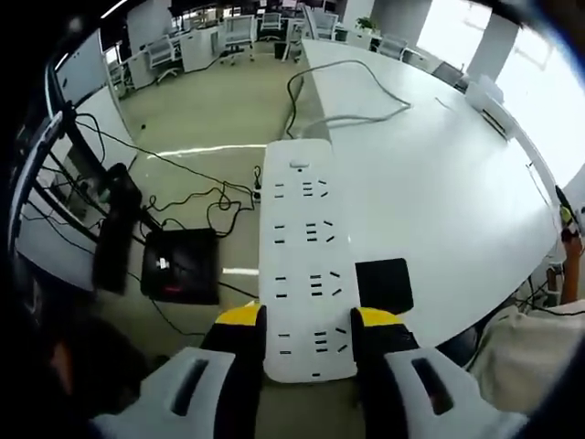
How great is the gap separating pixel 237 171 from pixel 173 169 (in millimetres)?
504

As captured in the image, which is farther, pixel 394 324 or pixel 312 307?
pixel 312 307

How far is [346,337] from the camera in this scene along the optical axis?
0.11 m

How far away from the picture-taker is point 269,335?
0.11 meters

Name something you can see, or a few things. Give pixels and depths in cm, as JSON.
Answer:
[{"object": "white table", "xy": [448, 192], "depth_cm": 22.4}, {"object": "long white power strip", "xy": [302, 248], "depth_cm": 14.4}, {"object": "black square bracket", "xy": [384, 284], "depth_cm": 14.7}, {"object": "black box", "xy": [177, 268], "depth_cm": 74.6}]

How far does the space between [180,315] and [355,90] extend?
43.43 inches

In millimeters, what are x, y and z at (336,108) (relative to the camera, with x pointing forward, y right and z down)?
(274, 51, -180)

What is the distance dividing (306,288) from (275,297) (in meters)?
0.02

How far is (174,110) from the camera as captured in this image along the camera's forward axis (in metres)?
1.45

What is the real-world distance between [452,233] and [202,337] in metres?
0.99

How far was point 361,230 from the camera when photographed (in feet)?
0.57

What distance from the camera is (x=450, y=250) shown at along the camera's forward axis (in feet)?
0.58

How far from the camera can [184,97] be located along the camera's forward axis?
1593 mm

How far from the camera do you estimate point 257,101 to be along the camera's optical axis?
1561 mm

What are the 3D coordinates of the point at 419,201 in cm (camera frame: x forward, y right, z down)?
(20.4, 13.8, -2.1)

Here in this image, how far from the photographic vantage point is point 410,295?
143 mm

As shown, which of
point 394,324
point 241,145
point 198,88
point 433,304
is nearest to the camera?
point 394,324

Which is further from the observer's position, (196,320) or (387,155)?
(196,320)
